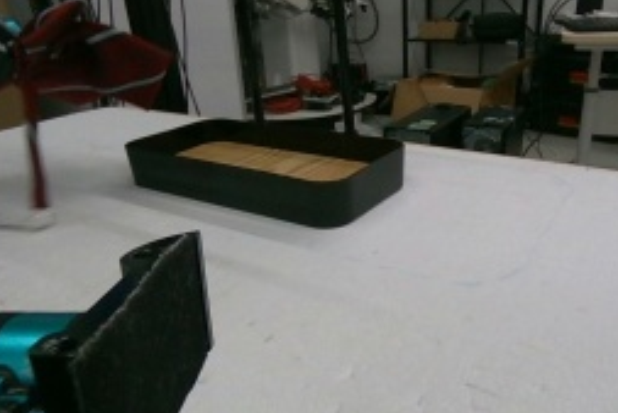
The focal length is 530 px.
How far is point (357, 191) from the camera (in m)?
0.32
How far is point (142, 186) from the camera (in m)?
0.40
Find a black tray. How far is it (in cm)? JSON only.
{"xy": [321, 204], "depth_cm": 31.3}
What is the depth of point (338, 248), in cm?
29.7
